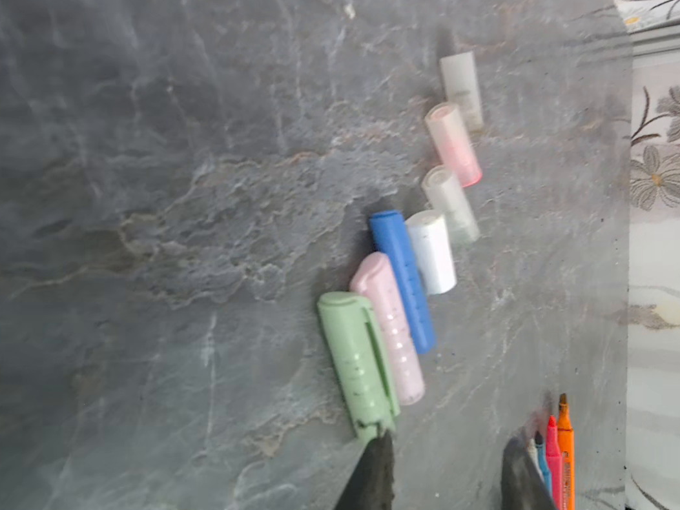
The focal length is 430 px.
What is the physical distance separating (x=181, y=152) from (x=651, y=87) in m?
0.759

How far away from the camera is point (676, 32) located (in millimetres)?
547

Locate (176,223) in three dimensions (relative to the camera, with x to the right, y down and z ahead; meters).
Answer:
(-0.037, -0.008, 0.116)

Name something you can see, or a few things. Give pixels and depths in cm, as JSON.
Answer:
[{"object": "pale green stubby pen cap", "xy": [356, 364], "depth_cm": 14.8}]

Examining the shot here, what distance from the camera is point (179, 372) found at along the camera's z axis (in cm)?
12.0

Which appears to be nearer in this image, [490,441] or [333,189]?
[333,189]

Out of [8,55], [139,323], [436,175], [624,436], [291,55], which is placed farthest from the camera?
[624,436]

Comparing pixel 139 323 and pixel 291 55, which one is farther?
pixel 291 55

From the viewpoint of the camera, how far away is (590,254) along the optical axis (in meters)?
0.398

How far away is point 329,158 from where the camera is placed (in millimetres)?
147

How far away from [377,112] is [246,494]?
122mm

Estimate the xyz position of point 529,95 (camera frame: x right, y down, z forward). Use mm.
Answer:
(128, -101, 266)

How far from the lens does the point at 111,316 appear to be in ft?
0.357

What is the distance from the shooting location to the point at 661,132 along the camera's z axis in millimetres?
589

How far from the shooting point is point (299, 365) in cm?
14.6

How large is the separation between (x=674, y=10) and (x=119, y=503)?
0.779 metres

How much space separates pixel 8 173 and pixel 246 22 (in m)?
0.063

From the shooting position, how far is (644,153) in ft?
1.998
